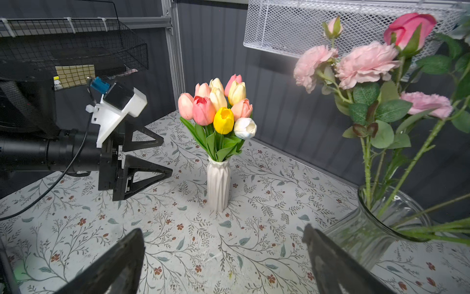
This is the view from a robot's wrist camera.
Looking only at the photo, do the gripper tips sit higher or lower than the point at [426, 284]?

In the photo, the gripper tips appear higher than the point at [426, 284].

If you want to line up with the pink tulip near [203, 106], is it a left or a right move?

Left, as far as I can tell.

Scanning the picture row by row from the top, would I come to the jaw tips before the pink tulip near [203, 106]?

No.

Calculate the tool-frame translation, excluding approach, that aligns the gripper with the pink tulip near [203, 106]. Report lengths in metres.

The in-plane displacement from the gripper axis to the pink tulip near [203, 106] amounts to 0.039m left and 0.024m up.

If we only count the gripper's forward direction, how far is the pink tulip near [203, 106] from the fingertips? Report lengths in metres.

It's 0.182m.

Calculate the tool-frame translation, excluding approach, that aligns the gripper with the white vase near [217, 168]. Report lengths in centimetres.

It's 2.5cm left and 12.6cm down in the gripper's frame.

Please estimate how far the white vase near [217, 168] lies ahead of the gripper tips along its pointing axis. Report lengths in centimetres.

25.0cm in the pointing direction.

